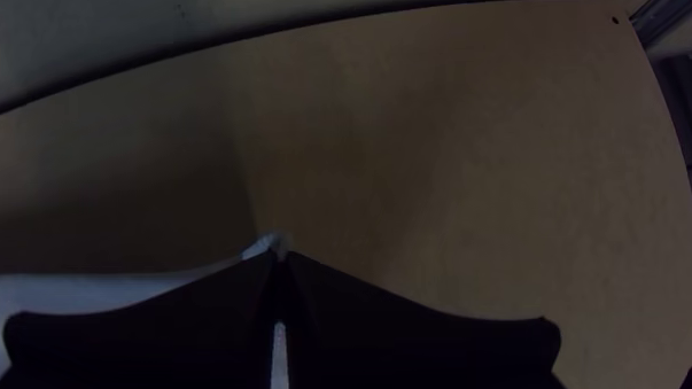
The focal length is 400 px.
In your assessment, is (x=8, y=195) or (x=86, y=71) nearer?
(x=8, y=195)

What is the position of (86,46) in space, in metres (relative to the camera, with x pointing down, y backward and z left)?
(-0.073, -0.156, 0.128)

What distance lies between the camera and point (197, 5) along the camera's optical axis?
0.525 feet

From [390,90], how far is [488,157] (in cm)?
5.8

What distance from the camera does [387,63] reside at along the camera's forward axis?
0.18 m

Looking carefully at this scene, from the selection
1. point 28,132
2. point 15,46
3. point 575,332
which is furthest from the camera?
point 575,332

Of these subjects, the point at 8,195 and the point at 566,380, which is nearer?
the point at 8,195

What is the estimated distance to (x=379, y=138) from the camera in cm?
17.7

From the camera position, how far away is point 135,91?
166 millimetres

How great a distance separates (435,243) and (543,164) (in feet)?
0.24

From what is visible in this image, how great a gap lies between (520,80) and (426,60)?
0.06 m

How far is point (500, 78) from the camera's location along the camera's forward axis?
0.19m

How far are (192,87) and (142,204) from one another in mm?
60

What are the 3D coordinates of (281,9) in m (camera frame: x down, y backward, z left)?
(-0.094, -0.183, 0.031)

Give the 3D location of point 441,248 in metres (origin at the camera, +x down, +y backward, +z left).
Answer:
(0.024, -0.173, -0.043)

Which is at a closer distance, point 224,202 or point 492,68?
point 224,202

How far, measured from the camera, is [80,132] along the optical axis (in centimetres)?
15.9

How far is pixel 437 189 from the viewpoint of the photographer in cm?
17.7

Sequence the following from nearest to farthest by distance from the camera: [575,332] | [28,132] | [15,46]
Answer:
[15,46]
[28,132]
[575,332]

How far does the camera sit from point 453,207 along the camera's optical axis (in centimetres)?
17.7

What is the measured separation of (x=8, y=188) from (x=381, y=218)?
188mm

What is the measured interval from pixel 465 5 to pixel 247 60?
125mm

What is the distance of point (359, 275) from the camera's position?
0.547ft
